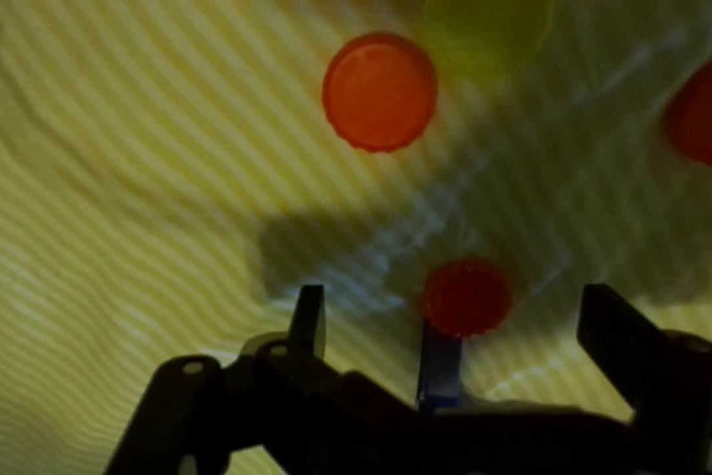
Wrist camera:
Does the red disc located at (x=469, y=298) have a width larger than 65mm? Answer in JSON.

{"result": false}

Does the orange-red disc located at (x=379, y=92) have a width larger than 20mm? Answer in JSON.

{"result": true}

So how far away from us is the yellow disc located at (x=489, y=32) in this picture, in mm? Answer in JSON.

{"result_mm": 123}

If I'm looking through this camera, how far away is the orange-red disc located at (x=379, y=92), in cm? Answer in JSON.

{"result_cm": 13.4}

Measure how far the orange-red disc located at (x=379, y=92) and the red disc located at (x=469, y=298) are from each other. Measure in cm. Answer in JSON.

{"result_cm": 7.9}

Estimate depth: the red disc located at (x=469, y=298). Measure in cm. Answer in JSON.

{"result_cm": 17.1}

